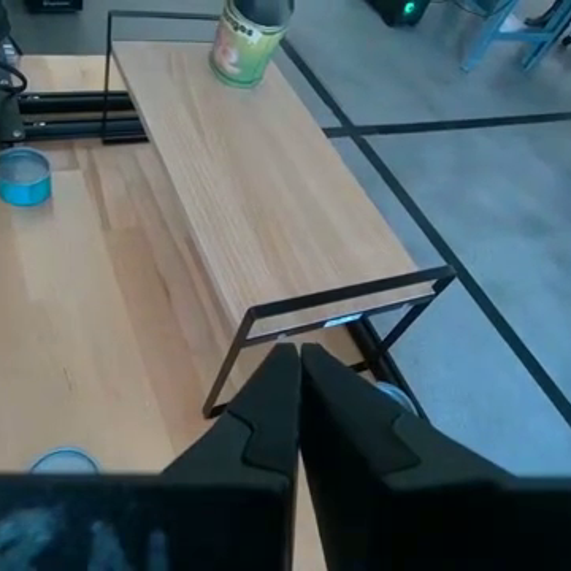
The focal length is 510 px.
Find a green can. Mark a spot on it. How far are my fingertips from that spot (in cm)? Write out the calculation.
Where the fingertips would meet: at (285, 366), depth ≈ 10.9 cm
Green can: at (248, 34), depth ≈ 55.5 cm
Ahead = object depth − fingertip depth = 55.5 − 10.9 = 44.6 cm
Right of the fingertips ≈ 0.3 cm
Down from the fingertips ≈ -28.8 cm
Total distance = √(ahead² + right² + down²) = √(44.6² + 0.3² + (-28.8)²) = 53.1 cm
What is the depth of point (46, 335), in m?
0.51
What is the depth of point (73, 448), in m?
0.42
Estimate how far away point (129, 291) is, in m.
0.56
